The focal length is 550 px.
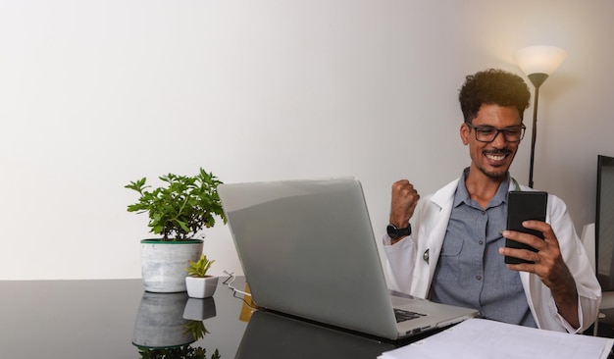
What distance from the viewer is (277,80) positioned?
242 centimetres

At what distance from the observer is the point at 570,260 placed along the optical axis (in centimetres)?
176

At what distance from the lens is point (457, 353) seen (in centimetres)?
75

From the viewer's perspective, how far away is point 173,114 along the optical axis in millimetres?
2191

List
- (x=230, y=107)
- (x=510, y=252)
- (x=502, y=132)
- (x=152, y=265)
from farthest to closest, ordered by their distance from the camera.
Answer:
(x=230, y=107) > (x=502, y=132) > (x=152, y=265) > (x=510, y=252)

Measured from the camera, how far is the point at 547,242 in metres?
1.17

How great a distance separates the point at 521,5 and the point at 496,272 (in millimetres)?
1980

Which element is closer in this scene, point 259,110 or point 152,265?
point 152,265

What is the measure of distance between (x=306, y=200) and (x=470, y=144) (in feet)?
4.18

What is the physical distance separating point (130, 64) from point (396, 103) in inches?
50.9

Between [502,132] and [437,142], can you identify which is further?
[437,142]

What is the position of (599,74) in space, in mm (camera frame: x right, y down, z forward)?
(1793, -646, 3354)

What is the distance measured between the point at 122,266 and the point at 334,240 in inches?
56.6

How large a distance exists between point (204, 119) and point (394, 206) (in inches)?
35.9

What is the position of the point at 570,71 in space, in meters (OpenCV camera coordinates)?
(1.58, -0.65, 3.28)

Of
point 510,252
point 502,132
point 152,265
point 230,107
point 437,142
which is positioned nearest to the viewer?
point 510,252

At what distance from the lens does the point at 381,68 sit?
2711 millimetres

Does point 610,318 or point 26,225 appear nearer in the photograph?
point 26,225

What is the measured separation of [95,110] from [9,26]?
1.32ft

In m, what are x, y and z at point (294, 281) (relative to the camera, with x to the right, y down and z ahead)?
(-0.02, 0.19, 1.02)

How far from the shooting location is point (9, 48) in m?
1.94

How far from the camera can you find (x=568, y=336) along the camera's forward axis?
85 cm

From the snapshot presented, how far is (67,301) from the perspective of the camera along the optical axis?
4.01ft
